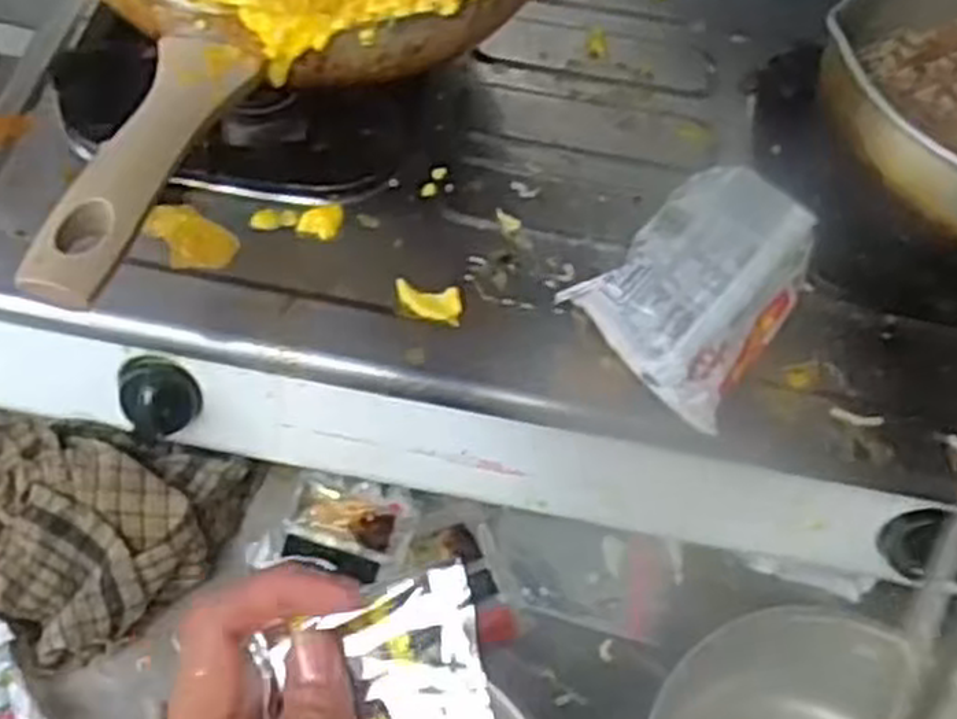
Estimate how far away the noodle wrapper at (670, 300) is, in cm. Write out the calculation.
Endpoints: (791, 197), (629, 370)
Actual size ≈ 12.2 cm
Size in pixels = √((791 − 629)² + (370 − 197)²) = 237 px
Focal length ≈ 1050 px
Depth = focal length × actual size / size in pixels = 1050 × 12.2 / 237 = 54.1 cm
